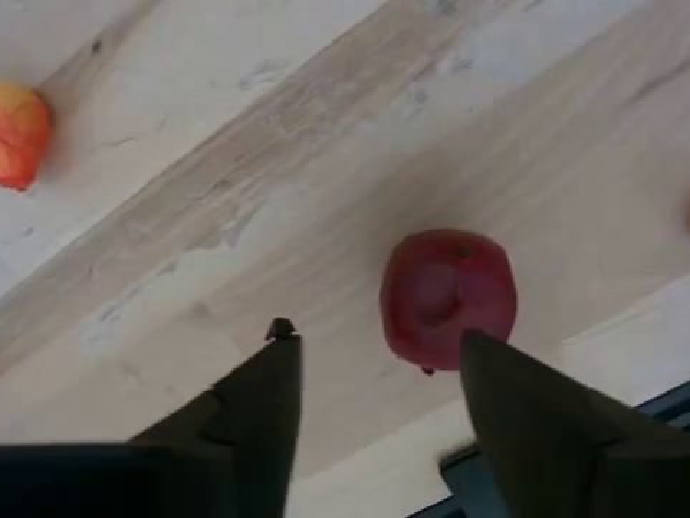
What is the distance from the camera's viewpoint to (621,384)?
7.52 inches

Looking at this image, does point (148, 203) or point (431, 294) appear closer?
point (431, 294)

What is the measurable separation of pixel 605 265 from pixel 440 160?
0.244 ft

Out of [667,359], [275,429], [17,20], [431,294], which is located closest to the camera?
[275,429]

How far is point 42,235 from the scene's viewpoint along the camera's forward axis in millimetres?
181

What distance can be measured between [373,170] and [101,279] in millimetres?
118

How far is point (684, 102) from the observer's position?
0.156 meters

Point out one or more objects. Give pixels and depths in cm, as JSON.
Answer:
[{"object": "dark-red ball", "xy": [447, 294], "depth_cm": 13.4}, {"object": "dark frame rail", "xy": [677, 410], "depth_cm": 19.3}]

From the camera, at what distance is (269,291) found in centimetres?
18.5

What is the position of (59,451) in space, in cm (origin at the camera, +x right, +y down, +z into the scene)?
(-2.2, 1.5, 3.5)

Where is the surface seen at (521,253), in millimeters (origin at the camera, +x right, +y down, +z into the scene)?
(66, -2, 175)

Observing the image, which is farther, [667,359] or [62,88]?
[667,359]

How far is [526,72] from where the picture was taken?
155 millimetres

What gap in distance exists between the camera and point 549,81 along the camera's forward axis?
15.6cm

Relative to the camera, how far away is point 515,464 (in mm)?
79

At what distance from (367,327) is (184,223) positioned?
8.2 centimetres

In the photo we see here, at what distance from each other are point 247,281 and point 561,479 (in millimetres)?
138

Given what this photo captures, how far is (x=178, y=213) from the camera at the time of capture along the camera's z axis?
0.176 meters
